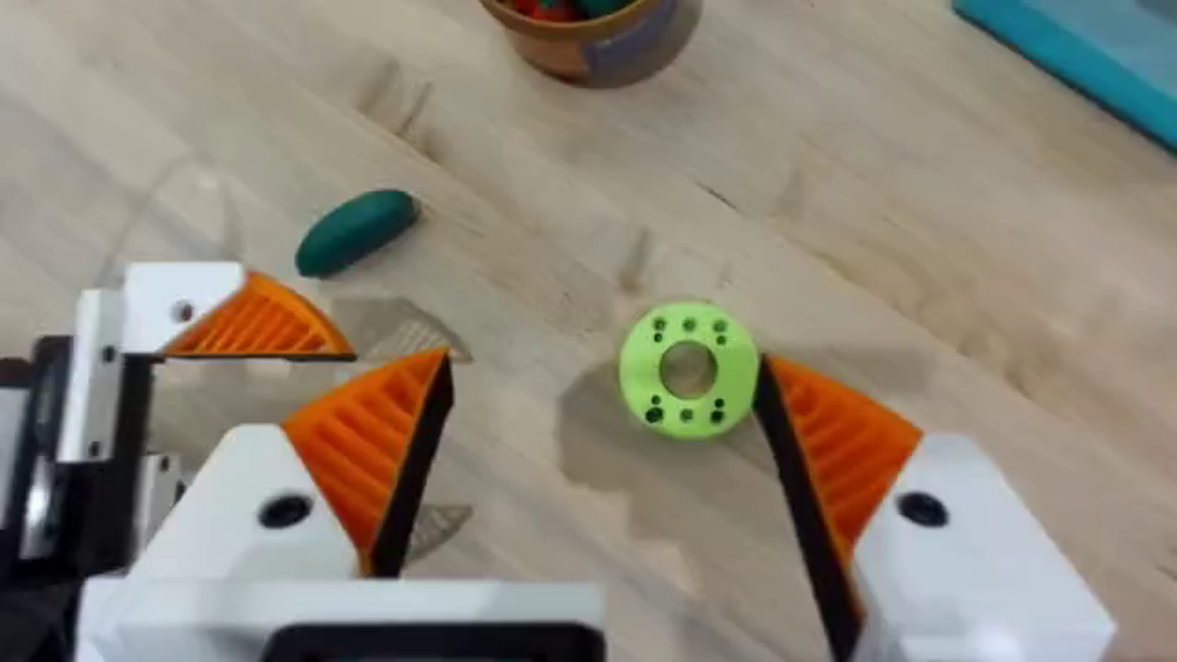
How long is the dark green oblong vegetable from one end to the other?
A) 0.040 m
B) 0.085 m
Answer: B
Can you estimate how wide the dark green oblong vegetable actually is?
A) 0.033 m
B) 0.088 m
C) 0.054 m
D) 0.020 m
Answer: A
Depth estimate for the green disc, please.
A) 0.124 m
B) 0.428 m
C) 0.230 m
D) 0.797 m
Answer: B
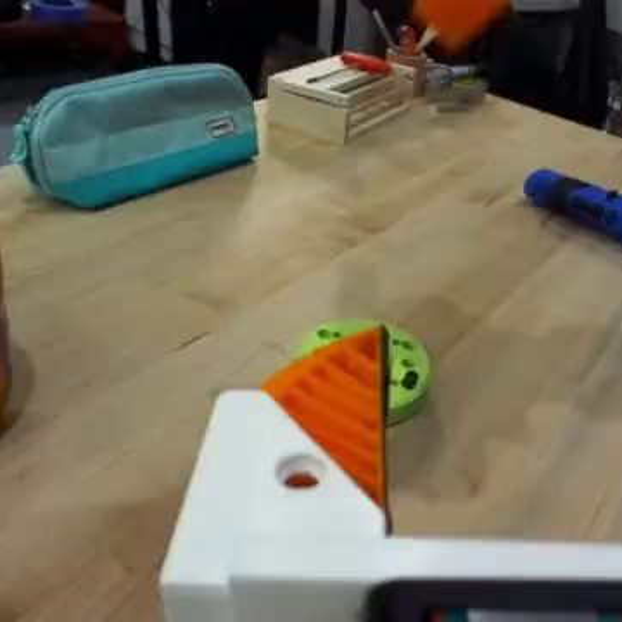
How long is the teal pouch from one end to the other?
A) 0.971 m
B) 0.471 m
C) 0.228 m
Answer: C
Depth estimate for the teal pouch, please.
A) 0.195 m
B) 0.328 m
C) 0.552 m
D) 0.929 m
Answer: C
